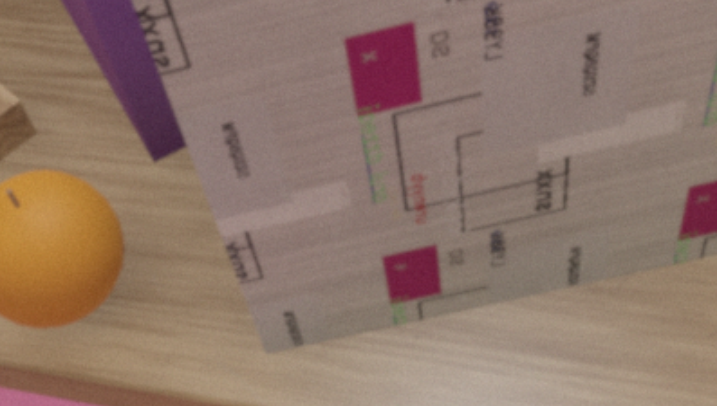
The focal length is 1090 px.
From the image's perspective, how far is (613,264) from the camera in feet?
1.504

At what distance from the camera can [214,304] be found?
48.2cm

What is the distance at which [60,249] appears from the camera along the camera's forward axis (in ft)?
1.444

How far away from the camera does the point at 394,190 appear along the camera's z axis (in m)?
0.392

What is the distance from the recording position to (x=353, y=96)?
35.0 cm

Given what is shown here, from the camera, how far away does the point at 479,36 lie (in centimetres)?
34.1

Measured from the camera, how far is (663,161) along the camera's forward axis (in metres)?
0.410

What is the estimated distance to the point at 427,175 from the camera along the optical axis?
389 millimetres

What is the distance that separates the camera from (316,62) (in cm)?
33.5
